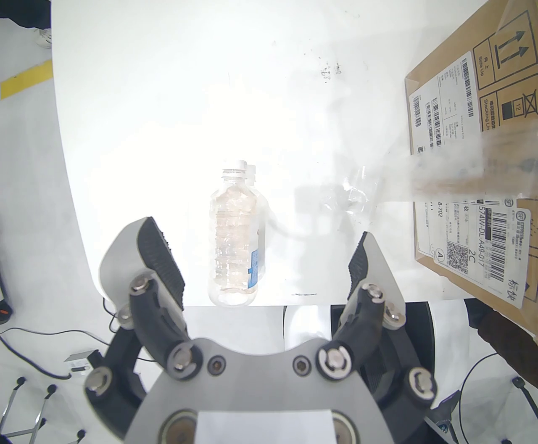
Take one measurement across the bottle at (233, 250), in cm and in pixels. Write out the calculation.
Actual size ≈ 17.4 cm
Endpoints: (232, 305), (235, 161)
Size in the image = √((235 - 232)² + (305 - 161)²) = 144 px
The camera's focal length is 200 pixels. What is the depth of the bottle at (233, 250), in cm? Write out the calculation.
Distance = focal length · actual size / size in the image = 200 · 17.4 / 144 = 24.2 cm
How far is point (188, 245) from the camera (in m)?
0.309
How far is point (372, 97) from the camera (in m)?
0.242
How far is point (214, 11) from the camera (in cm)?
24.1
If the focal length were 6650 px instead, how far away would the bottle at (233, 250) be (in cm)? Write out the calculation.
Distance = focal length · actual size / size in the image = 6650 · 17.4 / 144 = 803.5 cm
